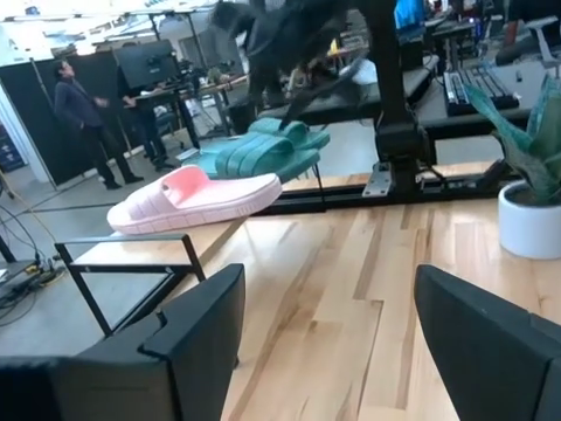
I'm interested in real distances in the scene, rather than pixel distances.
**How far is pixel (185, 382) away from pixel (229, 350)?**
Roughly 26 mm

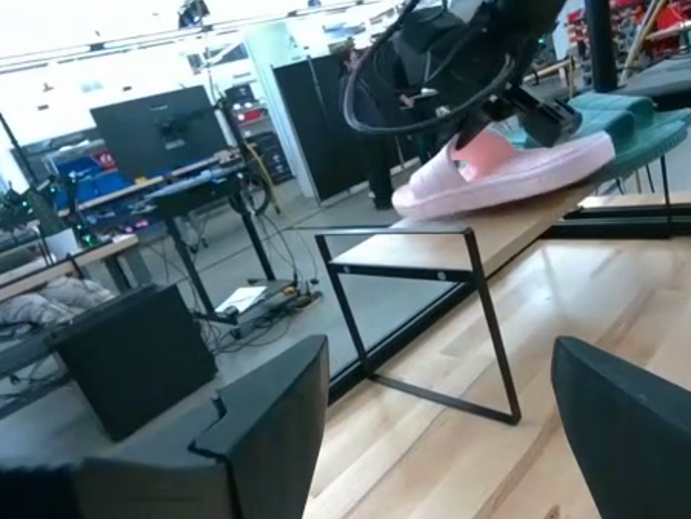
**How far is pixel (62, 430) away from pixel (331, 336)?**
Roughly 1459 mm

